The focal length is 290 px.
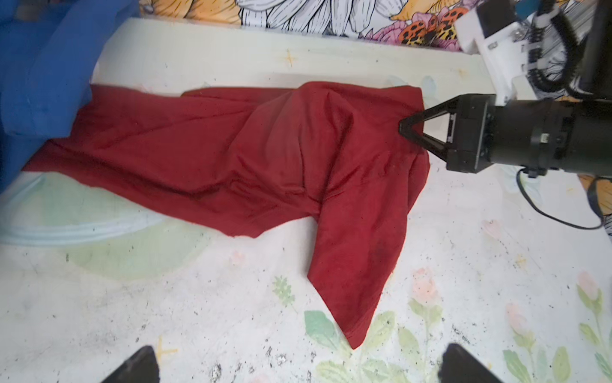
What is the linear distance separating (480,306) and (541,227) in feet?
0.707

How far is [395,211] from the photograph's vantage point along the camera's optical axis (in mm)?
371

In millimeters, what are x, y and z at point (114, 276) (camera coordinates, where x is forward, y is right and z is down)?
(300, -202, 85)

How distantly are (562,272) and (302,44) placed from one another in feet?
1.887

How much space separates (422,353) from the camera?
0.366 meters

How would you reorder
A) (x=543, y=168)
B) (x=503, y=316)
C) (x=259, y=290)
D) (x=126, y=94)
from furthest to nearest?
1. (x=503, y=316)
2. (x=126, y=94)
3. (x=259, y=290)
4. (x=543, y=168)

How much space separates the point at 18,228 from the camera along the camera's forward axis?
0.290m

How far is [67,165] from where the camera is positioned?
31.6 cm

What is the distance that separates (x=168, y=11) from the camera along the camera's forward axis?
469 mm

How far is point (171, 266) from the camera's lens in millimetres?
321

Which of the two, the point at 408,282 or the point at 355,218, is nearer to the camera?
the point at 355,218

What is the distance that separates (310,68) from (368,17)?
16.8 centimetres

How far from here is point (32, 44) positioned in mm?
303

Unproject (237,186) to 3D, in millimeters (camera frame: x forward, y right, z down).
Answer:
(354, -84, -5)

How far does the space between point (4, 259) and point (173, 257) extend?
0.152 metres

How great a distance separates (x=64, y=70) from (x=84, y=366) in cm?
26.7

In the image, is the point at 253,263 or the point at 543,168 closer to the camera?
the point at 543,168

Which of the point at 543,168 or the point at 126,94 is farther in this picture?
the point at 126,94

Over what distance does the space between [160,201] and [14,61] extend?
185 mm

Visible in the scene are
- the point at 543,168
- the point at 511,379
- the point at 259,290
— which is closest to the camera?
the point at 543,168

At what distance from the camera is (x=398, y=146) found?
0.384 metres

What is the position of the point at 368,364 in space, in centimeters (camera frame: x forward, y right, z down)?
(34.1, 7.5, 19.5)

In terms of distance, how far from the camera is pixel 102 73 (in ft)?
1.256
